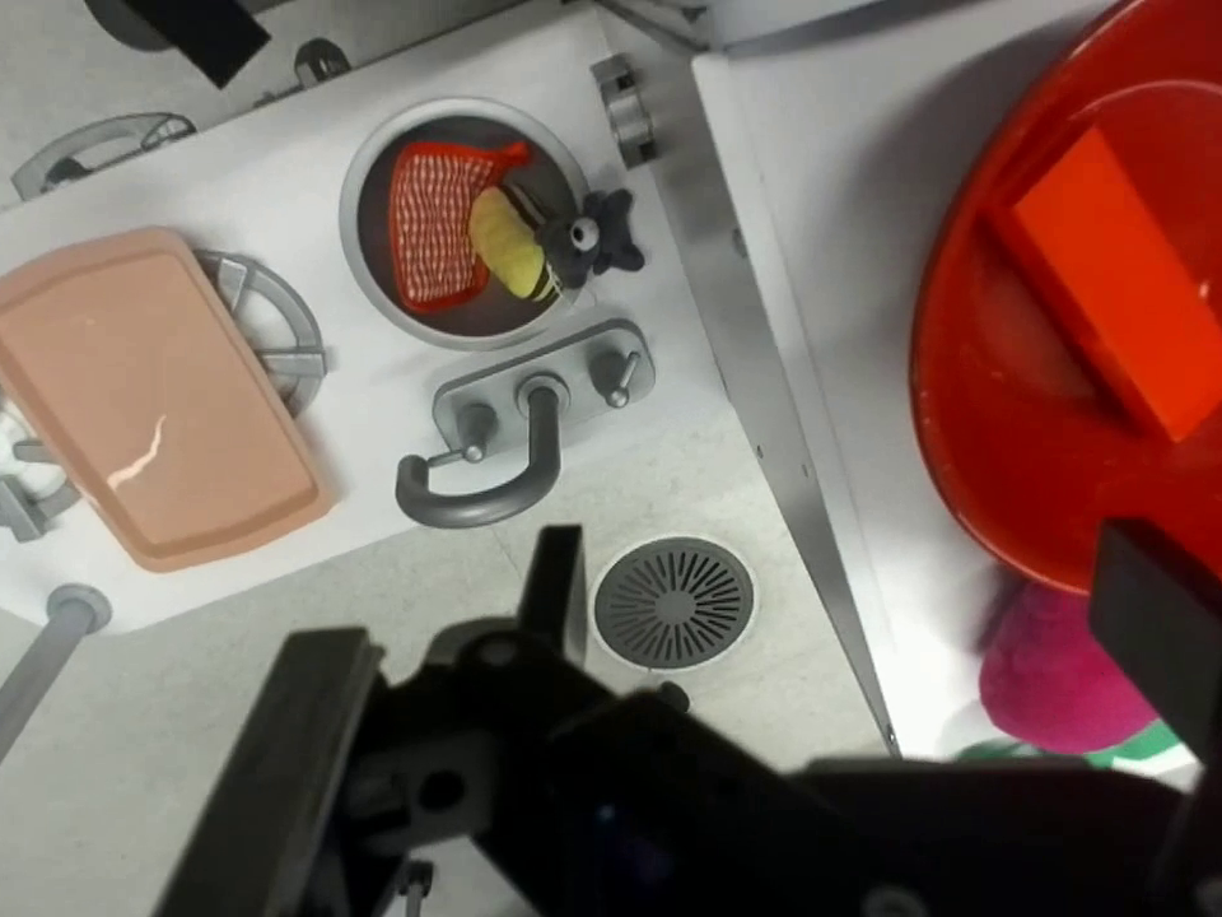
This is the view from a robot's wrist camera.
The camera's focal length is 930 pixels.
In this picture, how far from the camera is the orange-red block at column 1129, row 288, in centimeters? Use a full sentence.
Looking through the camera, the orange-red block at column 1129, row 288 is about 23.9 cm away.
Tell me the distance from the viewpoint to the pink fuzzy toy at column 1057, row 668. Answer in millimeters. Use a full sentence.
From where the picture was taken, the pink fuzzy toy at column 1057, row 668 is about 275 mm away.
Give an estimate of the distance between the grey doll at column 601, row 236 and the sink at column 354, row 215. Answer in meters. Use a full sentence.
The segment joining the grey doll at column 601, row 236 and the sink at column 354, row 215 has a length of 0.157 m.
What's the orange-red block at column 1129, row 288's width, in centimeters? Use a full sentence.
The real-world width of the orange-red block at column 1129, row 288 is close to 3.0 cm.
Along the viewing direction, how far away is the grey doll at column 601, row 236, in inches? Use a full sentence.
From the lens, the grey doll at column 601, row 236 is about 23.6 in away.
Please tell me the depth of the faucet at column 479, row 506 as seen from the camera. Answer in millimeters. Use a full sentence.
The faucet at column 479, row 506 is at a depth of 522 mm.
